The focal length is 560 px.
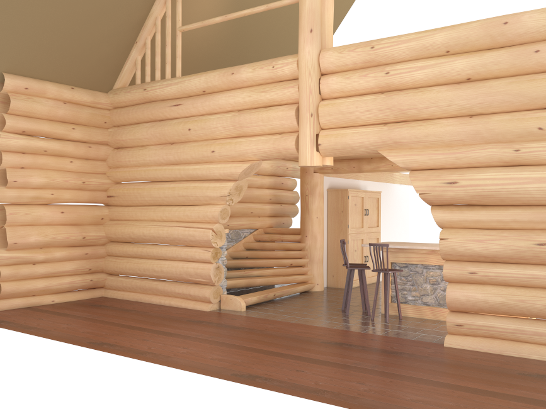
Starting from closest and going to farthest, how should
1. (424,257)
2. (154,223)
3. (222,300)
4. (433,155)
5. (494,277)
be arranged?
(494,277), (433,155), (424,257), (222,300), (154,223)

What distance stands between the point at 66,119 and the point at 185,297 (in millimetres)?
4347

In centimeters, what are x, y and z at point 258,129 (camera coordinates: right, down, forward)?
(-25, -130, 980)

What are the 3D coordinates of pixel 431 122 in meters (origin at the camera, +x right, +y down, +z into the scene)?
(2.27, -1.17, 7.93)

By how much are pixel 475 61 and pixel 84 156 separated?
789cm

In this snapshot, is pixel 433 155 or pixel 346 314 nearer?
pixel 433 155

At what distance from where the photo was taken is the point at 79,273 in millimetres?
11750

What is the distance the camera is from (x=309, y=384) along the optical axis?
5945 millimetres

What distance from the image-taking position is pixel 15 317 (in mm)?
9757

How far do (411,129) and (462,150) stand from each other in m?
0.82

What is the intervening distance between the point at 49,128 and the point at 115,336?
486 centimetres

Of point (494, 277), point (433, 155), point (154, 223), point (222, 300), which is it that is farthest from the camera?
point (154, 223)

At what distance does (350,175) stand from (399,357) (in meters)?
8.14

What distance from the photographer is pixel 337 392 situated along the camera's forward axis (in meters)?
5.67

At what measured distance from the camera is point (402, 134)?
8119 mm

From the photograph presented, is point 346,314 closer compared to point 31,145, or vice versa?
point 346,314

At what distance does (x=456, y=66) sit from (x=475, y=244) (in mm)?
2486

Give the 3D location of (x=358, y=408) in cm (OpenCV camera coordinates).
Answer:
(80, 192, 519)

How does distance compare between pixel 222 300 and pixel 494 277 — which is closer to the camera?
pixel 494 277

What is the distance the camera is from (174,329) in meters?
8.75

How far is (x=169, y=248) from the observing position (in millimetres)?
11039

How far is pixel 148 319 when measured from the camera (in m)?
9.57

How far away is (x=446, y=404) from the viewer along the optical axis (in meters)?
5.29
